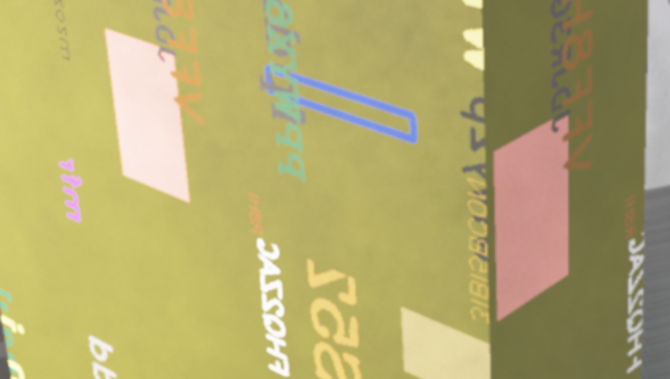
(1) Need depth of the point at (338, 39) from the camera. No need to be exact.
Solution: Approx. 340 mm
(2) What's the distance to the point at (0, 367) from the camera position? No need to be exact.
Solution: Approx. 644 mm
(3) please estimate depth for the point at (428, 289)
No need to be exact.
Solution: Approx. 349 mm
(4) Can you tell how far the point at (414, 115) is from the camera? No need to be exact.
Solution: Approx. 333 mm
